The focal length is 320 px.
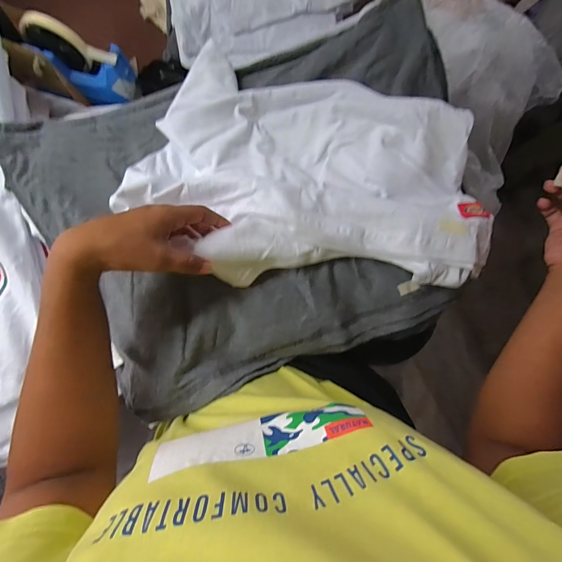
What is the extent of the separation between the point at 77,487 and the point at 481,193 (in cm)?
70.2

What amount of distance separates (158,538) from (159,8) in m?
0.71

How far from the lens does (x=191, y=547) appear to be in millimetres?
161

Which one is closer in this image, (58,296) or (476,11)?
(58,296)

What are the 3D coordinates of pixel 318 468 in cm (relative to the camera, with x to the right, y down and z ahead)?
(2.4, 12.0, 20.7)

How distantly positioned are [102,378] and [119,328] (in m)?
0.08

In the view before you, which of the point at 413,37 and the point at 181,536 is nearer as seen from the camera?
the point at 181,536

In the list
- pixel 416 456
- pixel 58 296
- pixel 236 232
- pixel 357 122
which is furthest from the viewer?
pixel 357 122

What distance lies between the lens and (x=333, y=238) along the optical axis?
0.36m

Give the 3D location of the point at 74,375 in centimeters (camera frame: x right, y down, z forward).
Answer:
(-17.5, 8.0, 27.4)

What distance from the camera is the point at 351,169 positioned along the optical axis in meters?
0.39

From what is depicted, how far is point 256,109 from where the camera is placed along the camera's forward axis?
15.56 inches

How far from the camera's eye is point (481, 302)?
1.30 m

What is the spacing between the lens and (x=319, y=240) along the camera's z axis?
0.36 meters

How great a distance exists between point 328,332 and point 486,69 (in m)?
0.62

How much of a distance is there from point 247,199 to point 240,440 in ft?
0.78

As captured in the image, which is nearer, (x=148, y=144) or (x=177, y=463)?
(x=177, y=463)

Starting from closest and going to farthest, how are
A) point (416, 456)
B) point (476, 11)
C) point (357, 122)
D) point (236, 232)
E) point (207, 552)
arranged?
1. point (207, 552)
2. point (416, 456)
3. point (236, 232)
4. point (357, 122)
5. point (476, 11)

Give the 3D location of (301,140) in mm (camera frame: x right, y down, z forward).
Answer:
(25, -173, 400)

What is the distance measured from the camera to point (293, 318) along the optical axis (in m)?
0.38

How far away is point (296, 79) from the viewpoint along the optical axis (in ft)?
1.33

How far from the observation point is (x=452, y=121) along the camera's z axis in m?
0.34

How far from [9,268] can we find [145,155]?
0.721 ft
